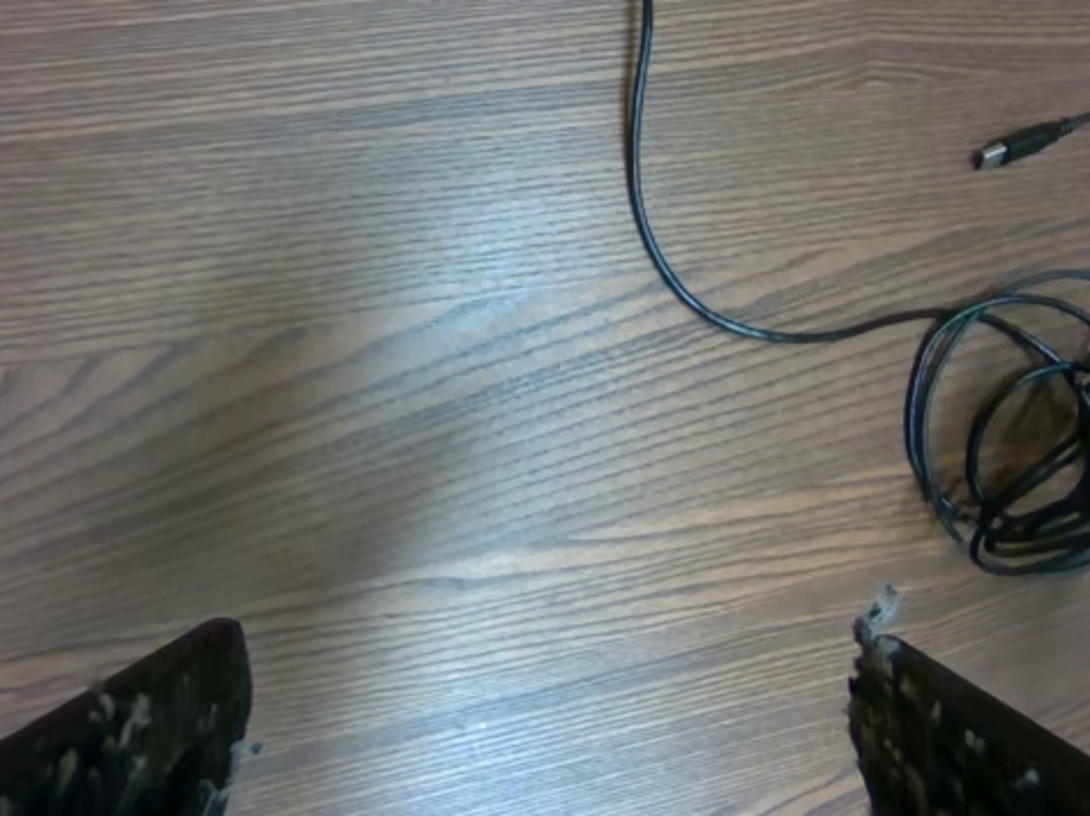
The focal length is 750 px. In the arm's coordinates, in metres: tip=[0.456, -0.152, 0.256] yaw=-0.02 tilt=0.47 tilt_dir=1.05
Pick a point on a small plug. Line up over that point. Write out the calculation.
Small plug: pixel (1038, 137)
Spot straight below the gripper: (429, 448)
Gap right in the picture ≈ 0.322 m
Gap up in the picture ≈ 0.164 m
Picture right, in the arm's axes = (cos(yaw), sin(yaw)) = (cos(-0.02), sin(-0.02)) = (1.000, -0.020)
Picture up, in the arm's axes = (-sin(yaw), cos(yaw)) = (0.020, 1.000)
Move = gap right × picture right + gap up × picture up = 0.322 × (1.000, -0.020) + 0.164 × (0.020, 1.000) = (0.325, 0.158) m
Target = tip + move = (0.456, -0.152) + (0.325, 0.158) = (0.781, 0.006) m
Distance to move = √(0.325² + 0.158²) = 0.361 m
Lined up to begin with (within 0.02 m)? 0.361 ≥ 0.02, so no
